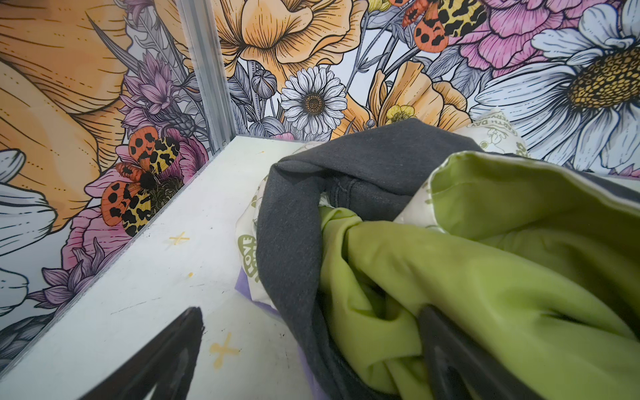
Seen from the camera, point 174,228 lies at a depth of 275 millimetres.
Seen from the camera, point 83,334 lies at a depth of 187 millimetres.
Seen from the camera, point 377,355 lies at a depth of 91 millimetres.
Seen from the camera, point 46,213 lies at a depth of 223 millimetres.
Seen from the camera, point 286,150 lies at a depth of 417 millimetres.
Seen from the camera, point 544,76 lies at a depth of 337 millimetres.
